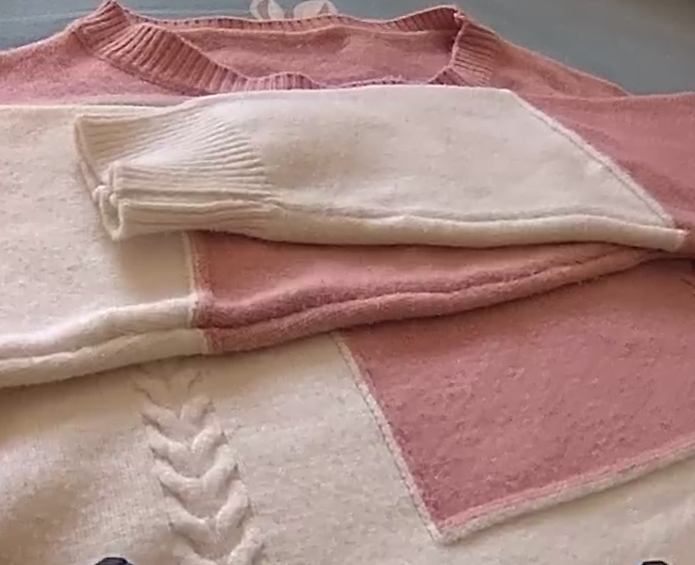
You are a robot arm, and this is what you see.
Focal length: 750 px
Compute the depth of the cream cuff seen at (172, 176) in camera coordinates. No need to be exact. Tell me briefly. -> Depth: 22cm.
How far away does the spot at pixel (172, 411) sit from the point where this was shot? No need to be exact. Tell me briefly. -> About 18cm from the camera.
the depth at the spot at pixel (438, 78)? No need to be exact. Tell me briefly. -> 36cm or so.
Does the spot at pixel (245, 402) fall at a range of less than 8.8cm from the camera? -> No
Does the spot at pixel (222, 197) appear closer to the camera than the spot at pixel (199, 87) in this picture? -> Yes
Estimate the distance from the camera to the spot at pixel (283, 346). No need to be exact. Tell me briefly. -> Somewhere near 21cm.
